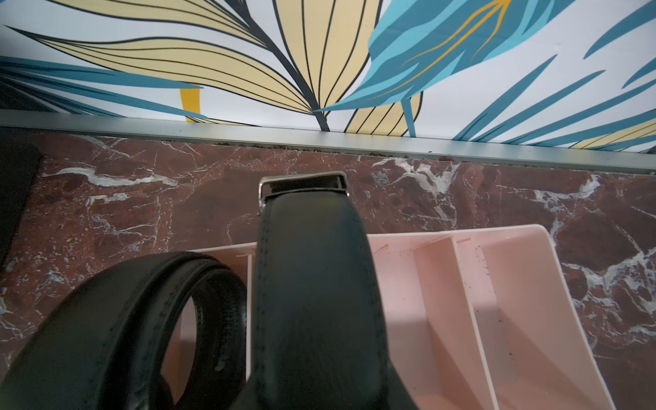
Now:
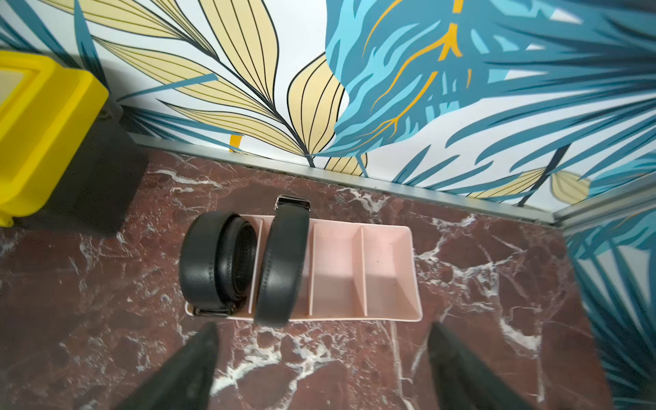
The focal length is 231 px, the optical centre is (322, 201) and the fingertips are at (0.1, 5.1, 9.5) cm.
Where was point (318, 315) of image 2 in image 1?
out of view
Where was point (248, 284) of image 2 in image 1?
[239, 387]
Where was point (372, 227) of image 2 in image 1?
[476, 235]
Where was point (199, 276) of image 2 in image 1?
out of view
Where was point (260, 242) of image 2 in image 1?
[251, 299]
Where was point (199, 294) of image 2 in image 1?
out of view
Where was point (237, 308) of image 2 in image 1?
out of view
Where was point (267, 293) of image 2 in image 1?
out of view
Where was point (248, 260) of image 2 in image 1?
[236, 337]
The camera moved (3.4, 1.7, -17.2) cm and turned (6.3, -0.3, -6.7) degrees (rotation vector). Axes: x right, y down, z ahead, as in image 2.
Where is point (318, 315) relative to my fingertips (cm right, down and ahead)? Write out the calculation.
In image 1: out of view, so can't triangulate
Depth by eye ≈ 31.3 cm
Right of the camera ≈ -0.5 cm
Down from the camera ≈ 14.5 cm
From the fingertips = (right, down, depth) - fingertips = (-0.5, 14.5, 31.3) - (0.1, 5.1, 9.5) = (-0.6, 9.4, 21.8) cm
Between the fingers? no
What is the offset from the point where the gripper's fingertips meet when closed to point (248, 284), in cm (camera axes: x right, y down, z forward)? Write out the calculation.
In image 1: (239, 387)
Lens distortion: small
Corrected for the turn = (239, 387) rotated by (-6.3, 0.3, 6.7) degrees = (207, 420)
Disparity in y = 420 - 284 = 136 px
Pixels from centre = 420 - 201 = 219 px
Depth = (focal length × move down - pixels from centre × move ahead) / disparity = (231 × 1.7 - 219 × (-17.2)) / 136 = (392.7 - (-3766.8)) / 136 = 4159.5 / 136 = 30.6 cm
Right of the camera ≈ -9.8 cm
Down from the camera ≈ 10.2 cm
From the fingertips = (right, down, depth) - fingertips = (-9.8, 10.2, 30.6) - (0.1, 5.1, 9.5) = (-9.9, 5.1, 21.1) cm
Between the fingers? no
